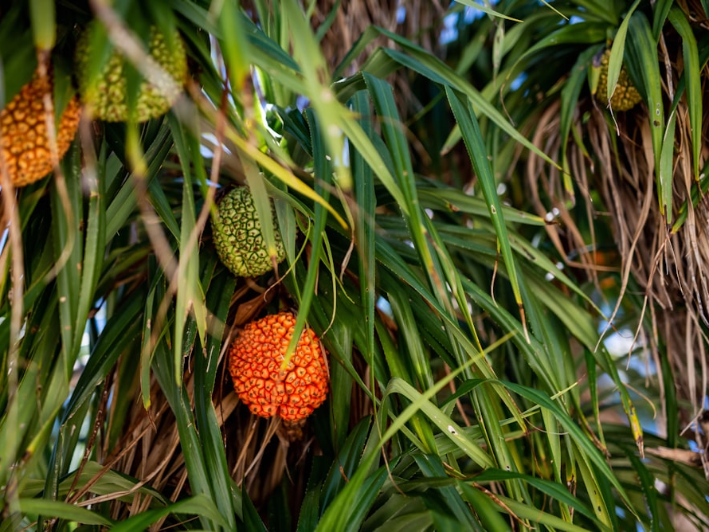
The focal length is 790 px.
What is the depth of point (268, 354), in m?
1.521
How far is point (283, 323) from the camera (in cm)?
156.2
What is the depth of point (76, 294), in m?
1.270
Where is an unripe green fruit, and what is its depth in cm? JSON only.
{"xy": [115, 80], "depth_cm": 118.9}
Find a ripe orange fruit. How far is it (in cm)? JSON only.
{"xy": [23, 138], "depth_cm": 118.5}
